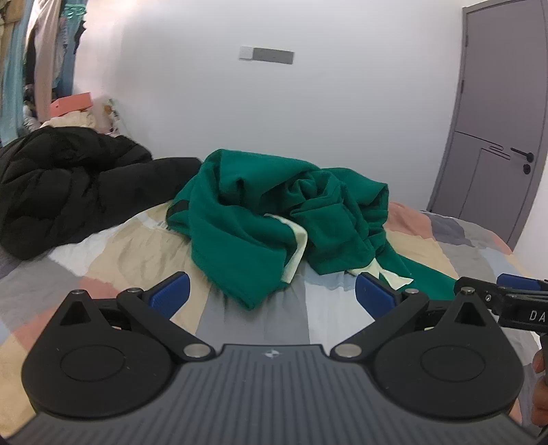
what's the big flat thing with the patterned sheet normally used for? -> sleeping or resting on
Are the camera and the spot at pixel (x=119, y=75) less than 3 metres apart? True or false? -> true
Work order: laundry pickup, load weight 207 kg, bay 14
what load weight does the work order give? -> 207 kg
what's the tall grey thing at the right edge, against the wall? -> It's a grey door with a dark handle.
Work out how far the green garment located at (x=274, y=212) is from the bed located at (x=137, y=253). Use metres. Round it. -> 0.3 metres
The spot at pixel (x=120, y=161) or the green garment located at (x=274, y=212): which one is nearer the camera? -> the green garment located at (x=274, y=212)
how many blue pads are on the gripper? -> There are two blue pads.
Depth estimate for the bed located at (x=137, y=253), please. Use metres. Round it. -> 0.4 metres
